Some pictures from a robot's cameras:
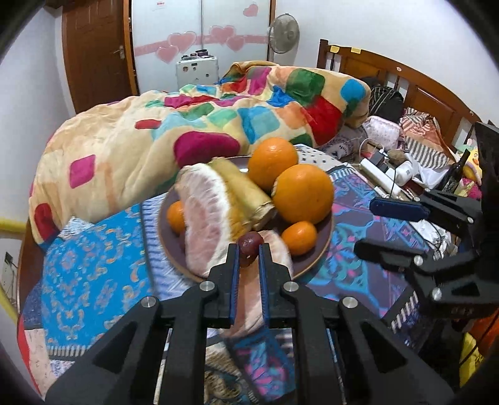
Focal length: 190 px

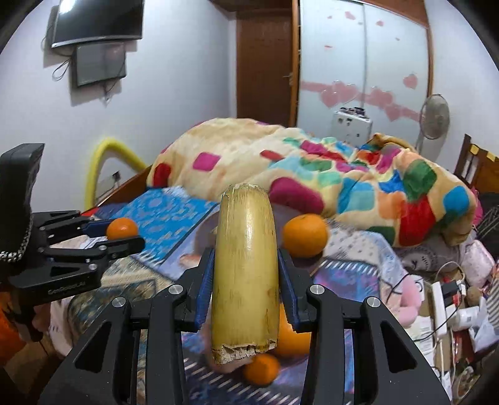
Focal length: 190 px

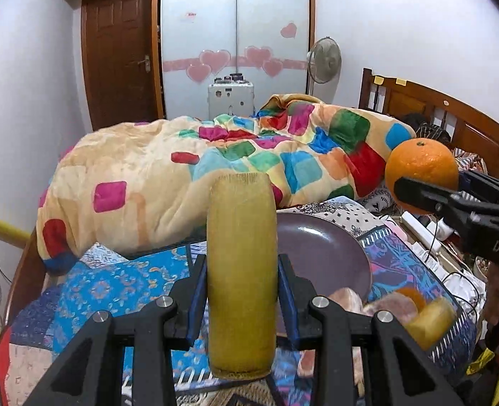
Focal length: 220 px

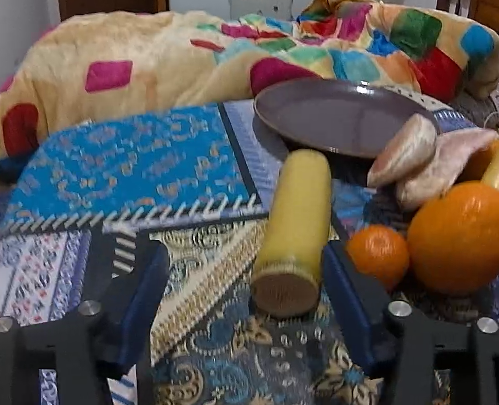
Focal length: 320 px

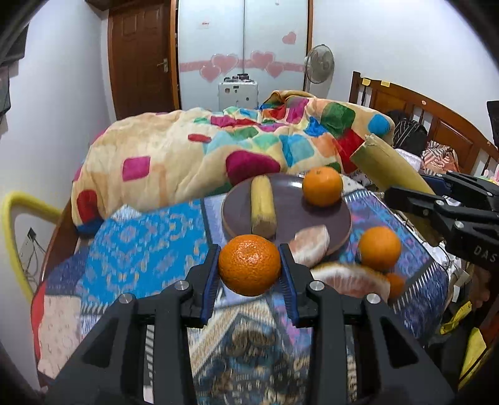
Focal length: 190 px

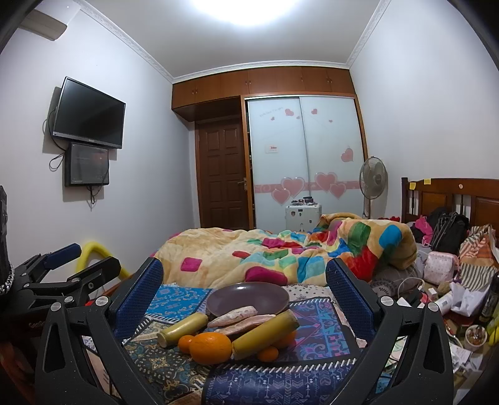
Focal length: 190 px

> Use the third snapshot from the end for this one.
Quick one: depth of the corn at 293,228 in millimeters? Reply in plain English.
Its depth is about 163 millimeters.
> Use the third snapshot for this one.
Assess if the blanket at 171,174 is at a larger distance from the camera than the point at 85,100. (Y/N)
N
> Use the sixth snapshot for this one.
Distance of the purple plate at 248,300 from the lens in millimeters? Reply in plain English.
438 millimeters, roughly.
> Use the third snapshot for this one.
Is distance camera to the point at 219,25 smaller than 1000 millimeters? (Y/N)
N
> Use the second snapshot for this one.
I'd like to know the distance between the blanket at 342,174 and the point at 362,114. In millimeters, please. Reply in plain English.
Roughly 1286 millimeters in a straight line.
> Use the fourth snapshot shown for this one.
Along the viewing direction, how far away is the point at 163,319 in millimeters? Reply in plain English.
Somewhere near 149 millimeters.
